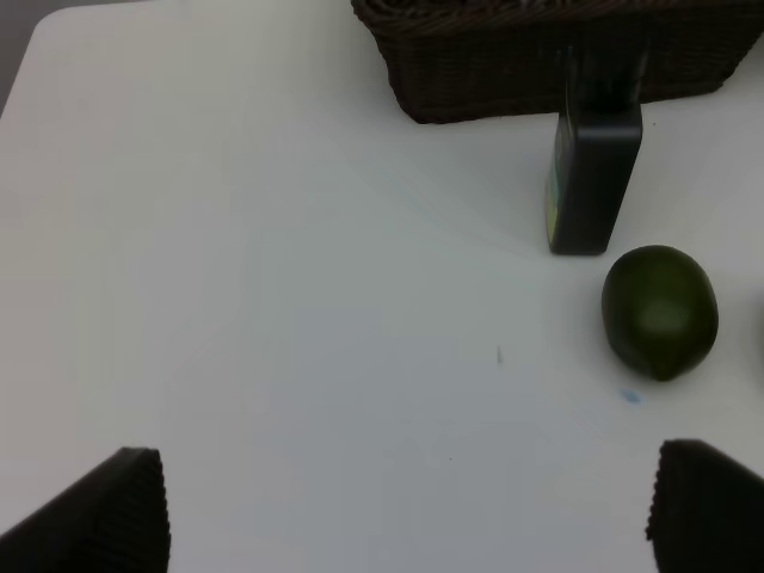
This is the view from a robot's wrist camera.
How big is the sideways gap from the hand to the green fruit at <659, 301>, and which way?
Right by 0.136 meters.

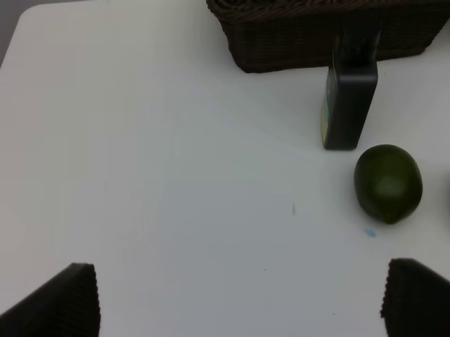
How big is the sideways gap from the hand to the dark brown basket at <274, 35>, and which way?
Right by 0.048 meters.

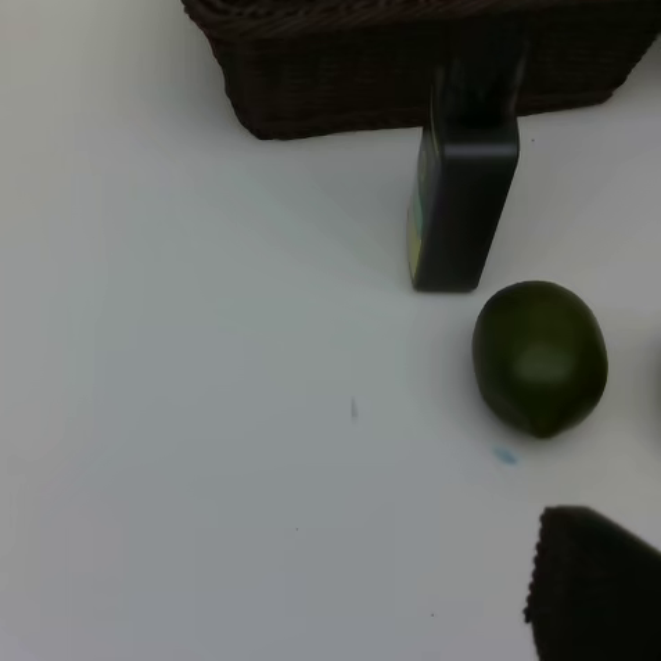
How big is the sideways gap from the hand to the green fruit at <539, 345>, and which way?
Right by 0.136 meters.

